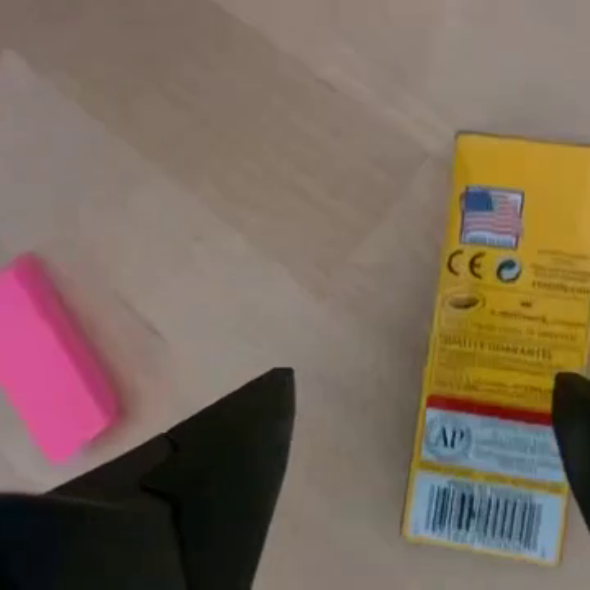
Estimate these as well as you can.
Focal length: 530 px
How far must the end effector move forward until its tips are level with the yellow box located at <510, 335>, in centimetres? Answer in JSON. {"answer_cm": 1.7}
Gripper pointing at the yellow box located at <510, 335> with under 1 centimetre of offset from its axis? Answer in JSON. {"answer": false}
